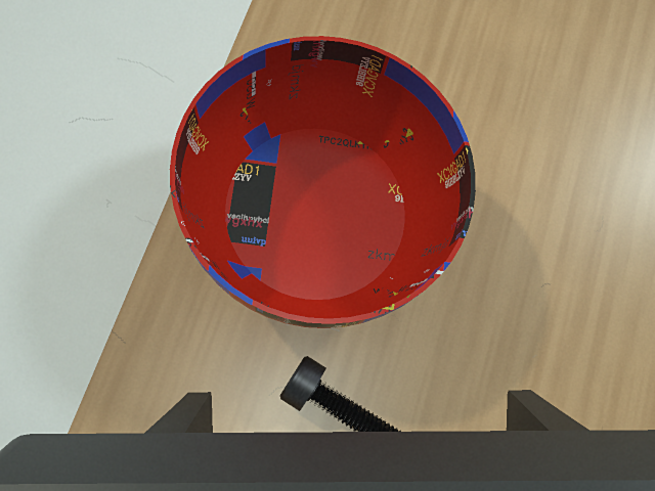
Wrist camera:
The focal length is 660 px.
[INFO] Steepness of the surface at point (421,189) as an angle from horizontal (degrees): 58
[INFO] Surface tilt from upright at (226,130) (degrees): 25
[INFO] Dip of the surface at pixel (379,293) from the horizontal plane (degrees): 57
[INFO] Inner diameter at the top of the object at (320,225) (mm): 81
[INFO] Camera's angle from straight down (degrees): 16
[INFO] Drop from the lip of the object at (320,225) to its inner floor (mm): 35
